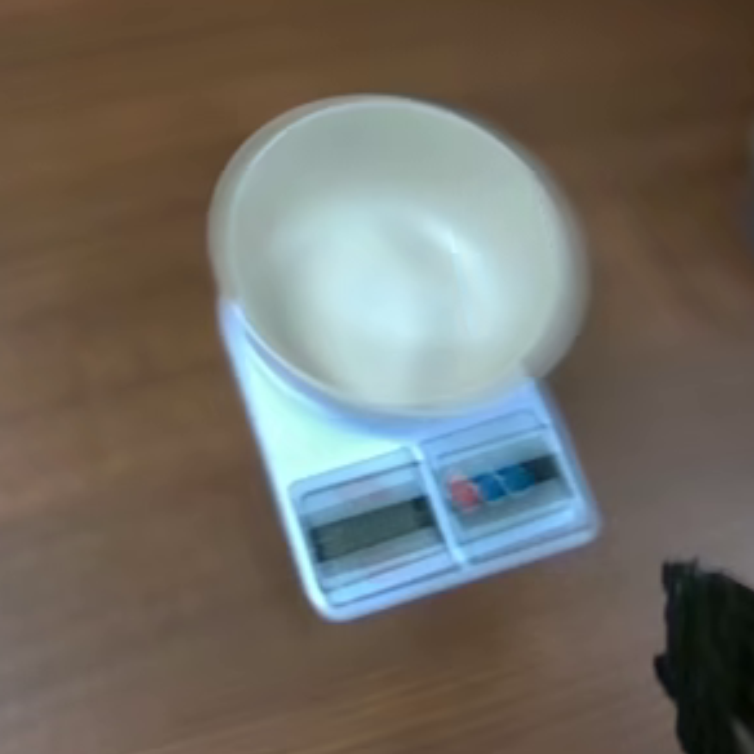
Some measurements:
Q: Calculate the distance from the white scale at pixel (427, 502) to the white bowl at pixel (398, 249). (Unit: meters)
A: About 0.135m.
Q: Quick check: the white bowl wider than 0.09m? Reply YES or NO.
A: YES.
